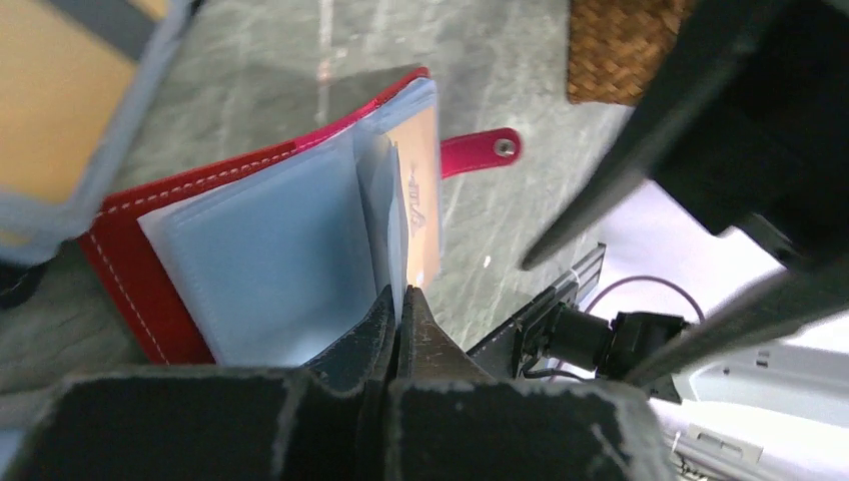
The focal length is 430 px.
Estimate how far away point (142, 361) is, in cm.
12.9
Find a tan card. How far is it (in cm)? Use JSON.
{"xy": [413, 134], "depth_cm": 18.6}
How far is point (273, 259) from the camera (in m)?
0.144
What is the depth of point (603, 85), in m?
0.360
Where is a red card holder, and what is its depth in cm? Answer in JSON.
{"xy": [116, 246], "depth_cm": 11.1}
